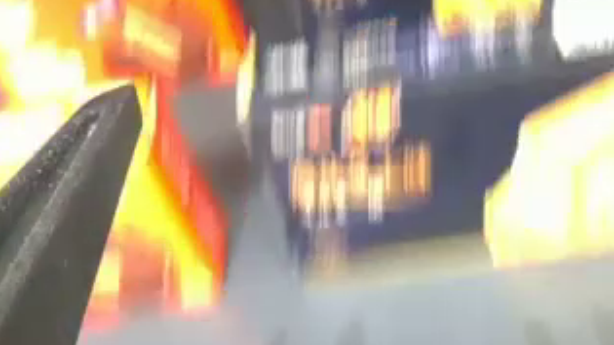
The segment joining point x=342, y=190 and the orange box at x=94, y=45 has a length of 24.0 cm.
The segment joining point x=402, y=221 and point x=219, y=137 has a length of 15.4 cm.
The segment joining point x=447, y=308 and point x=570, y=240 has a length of 6.5 cm.
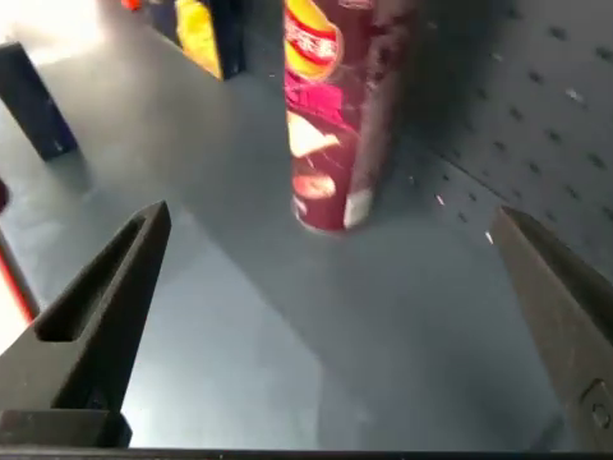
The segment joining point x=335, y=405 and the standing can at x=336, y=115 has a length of 18.4 cm.
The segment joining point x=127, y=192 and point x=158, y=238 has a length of 29.3 cm.
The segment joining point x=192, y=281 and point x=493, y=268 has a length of 23.8 cm.
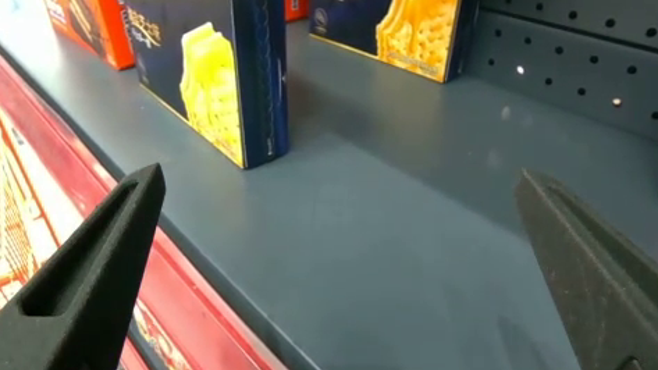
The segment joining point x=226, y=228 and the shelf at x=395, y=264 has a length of 9.3 cm.
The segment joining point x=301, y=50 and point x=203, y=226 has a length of 24.8 cm.
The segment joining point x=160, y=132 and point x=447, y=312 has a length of 22.6 cm.
